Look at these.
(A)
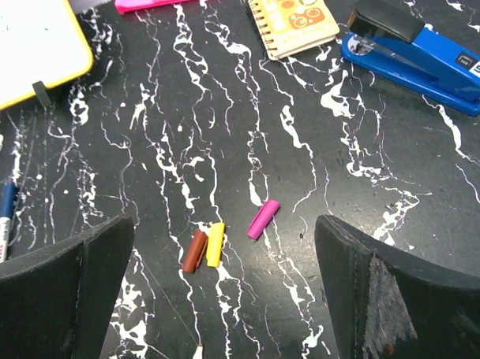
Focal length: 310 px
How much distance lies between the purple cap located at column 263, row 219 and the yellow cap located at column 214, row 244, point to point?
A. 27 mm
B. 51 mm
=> B
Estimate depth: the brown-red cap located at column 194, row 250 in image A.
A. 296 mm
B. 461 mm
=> A
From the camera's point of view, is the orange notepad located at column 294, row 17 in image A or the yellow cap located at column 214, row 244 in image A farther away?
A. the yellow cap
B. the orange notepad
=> B
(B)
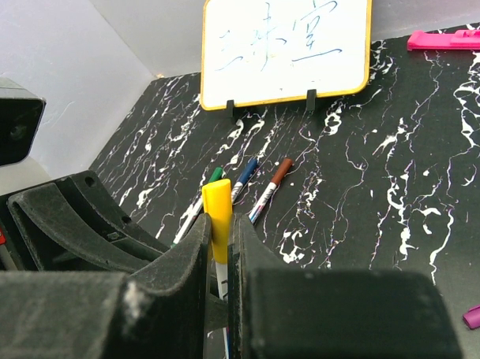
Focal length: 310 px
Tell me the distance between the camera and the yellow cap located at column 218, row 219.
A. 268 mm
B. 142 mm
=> B
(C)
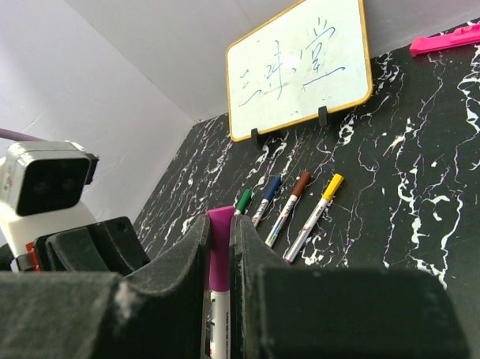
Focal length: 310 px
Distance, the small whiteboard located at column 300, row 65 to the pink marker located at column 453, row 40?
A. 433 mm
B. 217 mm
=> B
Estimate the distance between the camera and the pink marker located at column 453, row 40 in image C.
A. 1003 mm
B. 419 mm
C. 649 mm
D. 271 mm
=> B
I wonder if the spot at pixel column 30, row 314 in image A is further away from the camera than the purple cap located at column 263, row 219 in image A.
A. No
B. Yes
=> A
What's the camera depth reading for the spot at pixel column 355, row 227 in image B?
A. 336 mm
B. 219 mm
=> A
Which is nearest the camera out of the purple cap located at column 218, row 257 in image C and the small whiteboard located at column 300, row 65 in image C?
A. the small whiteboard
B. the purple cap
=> B
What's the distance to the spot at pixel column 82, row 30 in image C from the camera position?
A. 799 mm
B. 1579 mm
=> A
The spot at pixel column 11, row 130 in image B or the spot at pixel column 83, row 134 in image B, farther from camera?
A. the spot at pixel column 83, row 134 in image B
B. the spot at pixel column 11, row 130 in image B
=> A
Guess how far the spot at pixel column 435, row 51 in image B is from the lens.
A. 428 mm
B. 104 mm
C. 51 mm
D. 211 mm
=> A
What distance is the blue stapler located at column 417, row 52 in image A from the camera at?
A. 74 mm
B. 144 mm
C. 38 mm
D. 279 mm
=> D
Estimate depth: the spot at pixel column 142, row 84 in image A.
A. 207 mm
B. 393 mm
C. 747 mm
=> B
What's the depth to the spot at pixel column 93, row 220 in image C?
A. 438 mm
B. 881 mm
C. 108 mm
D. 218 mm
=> D
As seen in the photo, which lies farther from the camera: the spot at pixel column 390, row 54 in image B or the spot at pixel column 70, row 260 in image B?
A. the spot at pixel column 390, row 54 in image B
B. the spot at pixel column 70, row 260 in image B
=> A
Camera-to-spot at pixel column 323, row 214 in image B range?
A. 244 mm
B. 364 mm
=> B
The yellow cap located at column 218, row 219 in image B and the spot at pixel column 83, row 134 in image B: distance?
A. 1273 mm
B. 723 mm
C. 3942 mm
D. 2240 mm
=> B
